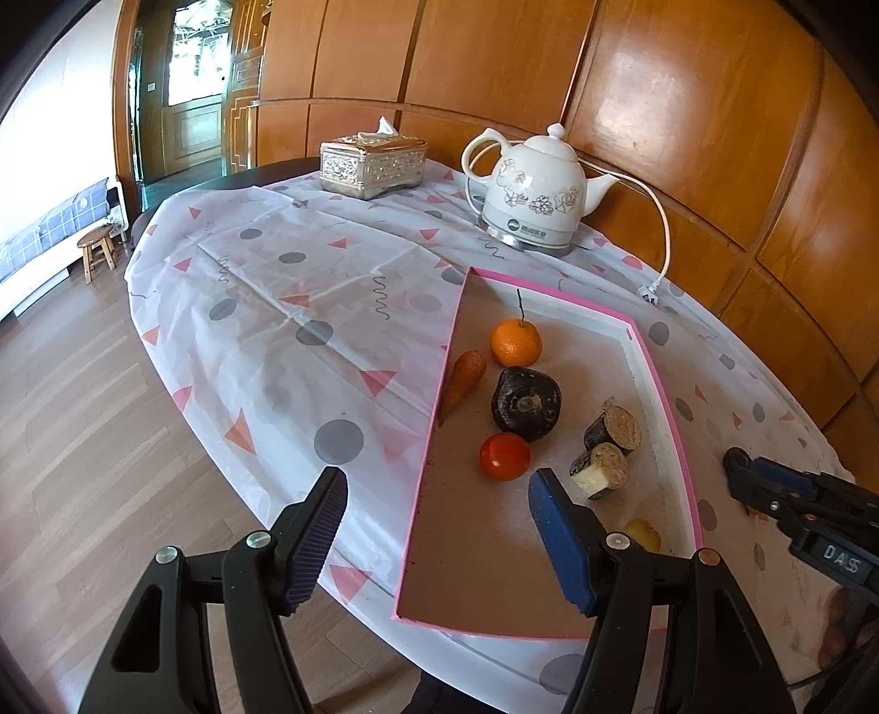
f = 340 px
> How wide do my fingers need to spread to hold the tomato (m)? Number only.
0.029
